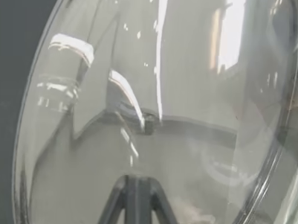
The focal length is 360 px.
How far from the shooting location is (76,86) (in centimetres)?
13.0

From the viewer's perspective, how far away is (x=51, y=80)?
0.12 meters

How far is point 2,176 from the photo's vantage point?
0.12m

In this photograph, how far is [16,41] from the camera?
0.364ft
